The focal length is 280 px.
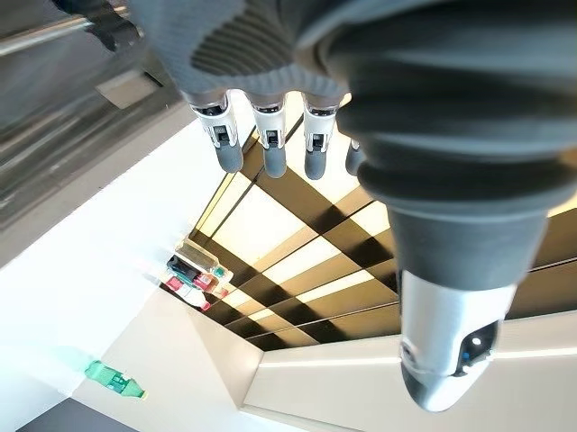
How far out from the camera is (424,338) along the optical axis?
85 millimetres

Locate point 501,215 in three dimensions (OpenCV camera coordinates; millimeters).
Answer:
(41, -3, 56)

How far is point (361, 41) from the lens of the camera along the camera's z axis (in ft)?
0.18

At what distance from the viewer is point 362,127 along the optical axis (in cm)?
6.4

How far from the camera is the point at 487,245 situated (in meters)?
0.06

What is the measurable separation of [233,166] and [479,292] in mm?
143

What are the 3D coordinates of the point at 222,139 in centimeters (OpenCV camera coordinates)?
(-3.9, -5.0, 15.2)

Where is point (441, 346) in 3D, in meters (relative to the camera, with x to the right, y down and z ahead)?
(0.043, 0.033, 0.083)

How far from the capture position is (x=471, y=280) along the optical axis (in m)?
0.07

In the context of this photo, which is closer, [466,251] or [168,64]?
[466,251]

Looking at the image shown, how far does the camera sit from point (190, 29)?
74 mm

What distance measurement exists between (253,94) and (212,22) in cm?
3.4

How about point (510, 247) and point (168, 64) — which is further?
point (168, 64)

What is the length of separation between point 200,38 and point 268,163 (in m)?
0.11

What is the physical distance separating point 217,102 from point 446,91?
0.09m

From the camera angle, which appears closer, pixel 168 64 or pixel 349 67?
pixel 349 67

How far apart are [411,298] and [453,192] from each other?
3.7cm

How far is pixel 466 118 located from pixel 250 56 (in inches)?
2.27

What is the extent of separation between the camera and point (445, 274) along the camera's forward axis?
70 millimetres

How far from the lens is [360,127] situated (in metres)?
0.07

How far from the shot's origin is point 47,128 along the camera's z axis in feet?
0.65
